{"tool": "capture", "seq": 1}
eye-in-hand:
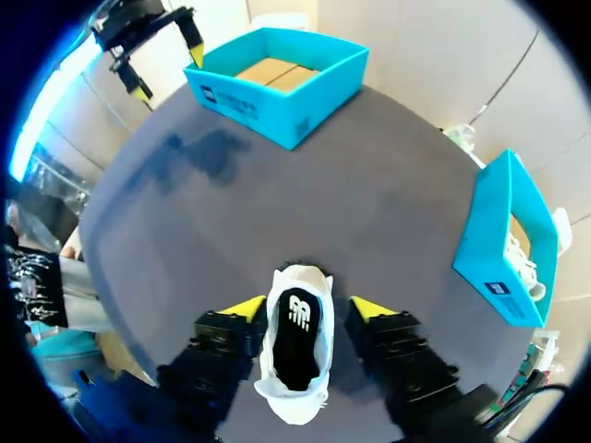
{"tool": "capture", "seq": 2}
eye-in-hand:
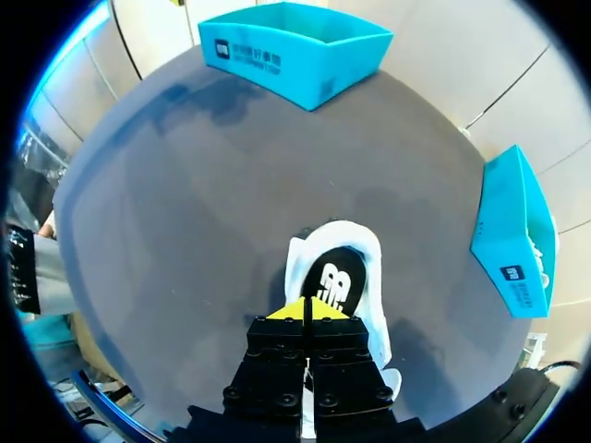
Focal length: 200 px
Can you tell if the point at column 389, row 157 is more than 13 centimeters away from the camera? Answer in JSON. {"estimate": true}
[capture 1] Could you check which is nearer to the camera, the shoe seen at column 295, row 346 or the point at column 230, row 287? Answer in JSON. {"estimate": "shoe seen at column 295, row 346"}
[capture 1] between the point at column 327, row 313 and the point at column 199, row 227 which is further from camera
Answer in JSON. {"estimate": "point at column 199, row 227"}
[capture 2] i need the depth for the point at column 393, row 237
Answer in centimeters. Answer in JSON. {"estimate_cm": 27.0}
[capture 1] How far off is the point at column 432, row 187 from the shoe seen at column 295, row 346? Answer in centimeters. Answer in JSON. {"estimate_cm": 40.0}
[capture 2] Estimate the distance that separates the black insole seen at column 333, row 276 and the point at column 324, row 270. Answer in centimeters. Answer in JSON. {"estimate_cm": 1.3}
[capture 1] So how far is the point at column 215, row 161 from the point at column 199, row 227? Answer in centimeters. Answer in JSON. {"estimate_cm": 14.8}
